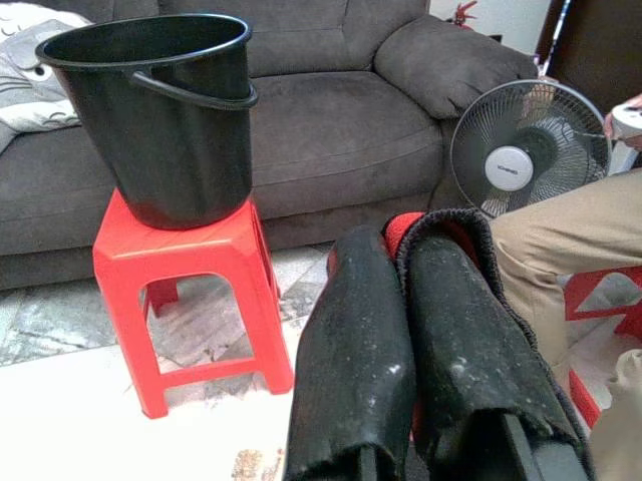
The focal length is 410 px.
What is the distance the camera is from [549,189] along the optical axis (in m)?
0.95

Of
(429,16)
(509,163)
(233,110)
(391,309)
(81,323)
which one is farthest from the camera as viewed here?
(429,16)

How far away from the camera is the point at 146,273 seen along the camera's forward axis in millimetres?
647

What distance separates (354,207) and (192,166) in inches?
22.21

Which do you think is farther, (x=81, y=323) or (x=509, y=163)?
(x=81, y=323)

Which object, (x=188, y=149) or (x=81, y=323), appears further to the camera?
(x=81, y=323)

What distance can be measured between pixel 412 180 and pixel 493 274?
99.7 cm

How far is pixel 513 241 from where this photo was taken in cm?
65.5

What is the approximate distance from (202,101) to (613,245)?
64.9 cm

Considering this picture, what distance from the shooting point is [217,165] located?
0.61 metres

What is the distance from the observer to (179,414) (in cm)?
85.4

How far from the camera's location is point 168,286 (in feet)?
3.53

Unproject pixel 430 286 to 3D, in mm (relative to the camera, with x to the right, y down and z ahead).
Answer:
(18, 9, 65)

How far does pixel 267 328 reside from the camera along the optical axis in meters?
0.76

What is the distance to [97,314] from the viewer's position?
1071 mm

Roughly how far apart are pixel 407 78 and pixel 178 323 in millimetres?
894

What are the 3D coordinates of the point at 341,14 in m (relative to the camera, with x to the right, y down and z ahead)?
(0.061, -0.672, 1.248)

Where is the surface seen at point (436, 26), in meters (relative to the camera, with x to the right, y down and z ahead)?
(0.341, -0.608, 1.196)

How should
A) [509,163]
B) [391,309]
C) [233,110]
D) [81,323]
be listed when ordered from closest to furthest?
[391,309] < [233,110] < [509,163] < [81,323]

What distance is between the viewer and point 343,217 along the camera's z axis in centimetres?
109.7

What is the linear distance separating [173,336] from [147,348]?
28.8 centimetres

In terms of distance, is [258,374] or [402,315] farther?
[258,374]

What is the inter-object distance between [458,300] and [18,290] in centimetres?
140.8
